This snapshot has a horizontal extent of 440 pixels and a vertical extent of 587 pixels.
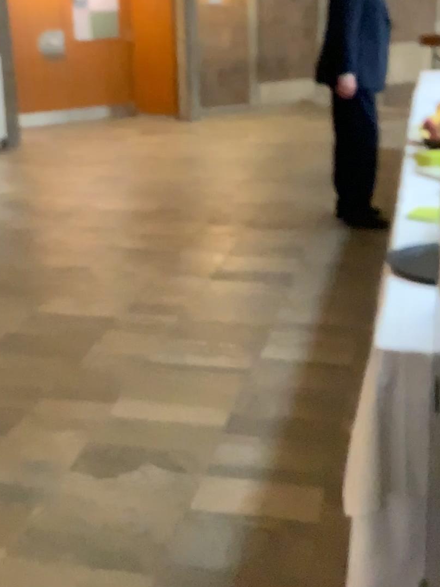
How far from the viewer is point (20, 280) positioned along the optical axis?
15.8 ft

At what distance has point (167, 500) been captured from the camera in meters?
2.75

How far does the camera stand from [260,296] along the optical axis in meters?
4.50

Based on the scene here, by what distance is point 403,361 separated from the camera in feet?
6.59

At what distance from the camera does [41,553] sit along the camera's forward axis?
8.22 ft

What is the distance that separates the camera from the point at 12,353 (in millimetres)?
3868

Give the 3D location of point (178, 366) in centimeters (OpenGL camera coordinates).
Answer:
(-17, -30, -372)

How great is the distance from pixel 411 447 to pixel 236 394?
4.63 feet

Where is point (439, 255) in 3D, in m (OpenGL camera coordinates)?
(0.41, 0.07, -1.66)

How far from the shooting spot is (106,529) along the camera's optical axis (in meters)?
2.62

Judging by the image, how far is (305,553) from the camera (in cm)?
248

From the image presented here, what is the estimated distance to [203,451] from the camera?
9.96ft

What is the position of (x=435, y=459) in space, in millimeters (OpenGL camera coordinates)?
(378, -290, -1569)
